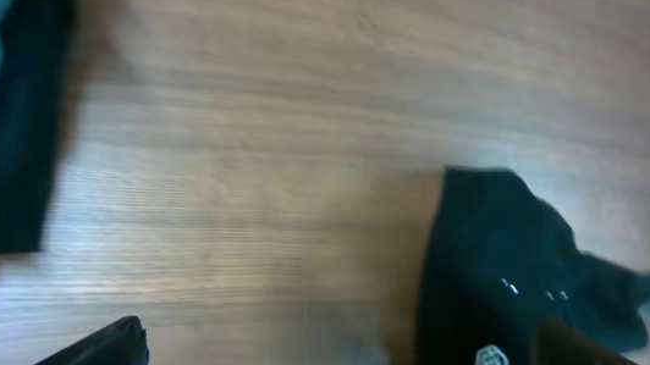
how far to the dark fabric located at (3, 160) from the fingertips
Report lengths in cm. Number only.
22.1
